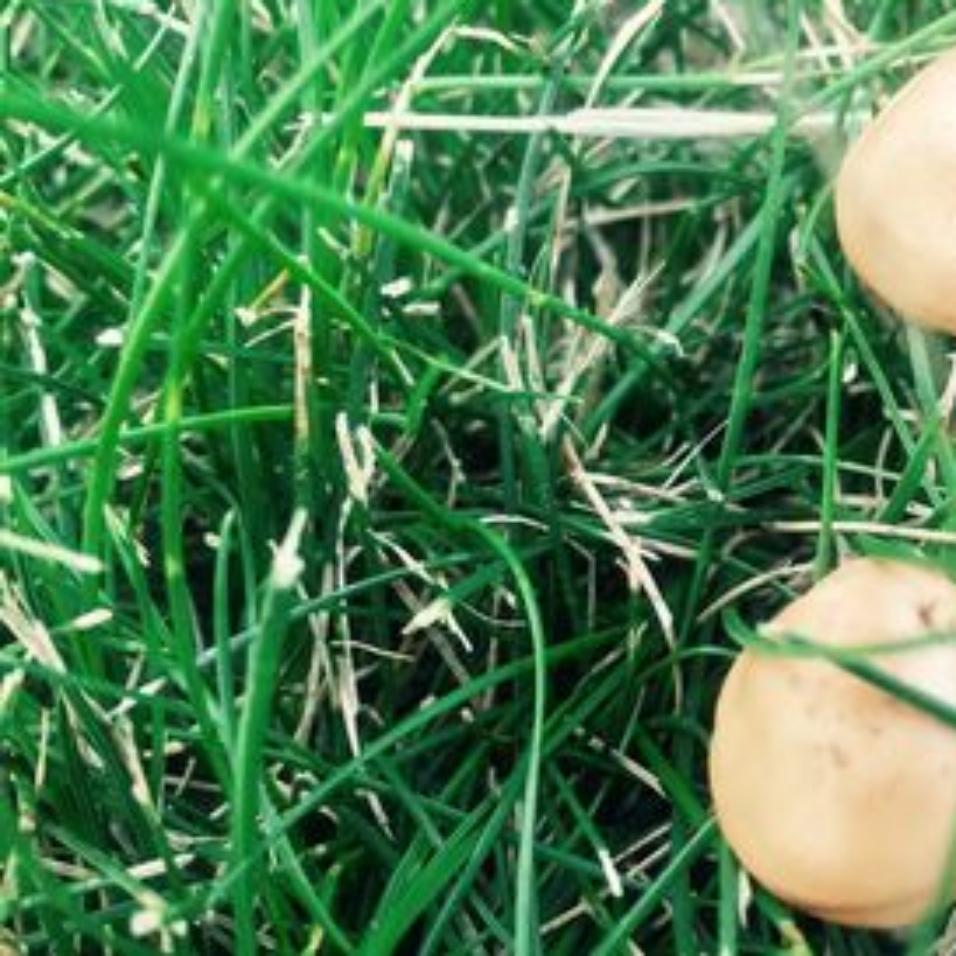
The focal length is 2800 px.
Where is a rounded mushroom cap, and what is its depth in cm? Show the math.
Location: (873, 751)
Endpoints: (800, 905), (950, 583)
Apparent span = sqrt((950 - 800)^2 + (905 - 583)^2) = 355 px
Physical span: about 2.9 cm
Depth = focal length * physical span / apparent span = 2800 * 2.9 / 355 = 22.9 cm
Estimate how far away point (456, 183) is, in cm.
32.2
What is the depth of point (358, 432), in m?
0.278
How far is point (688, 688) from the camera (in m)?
0.291
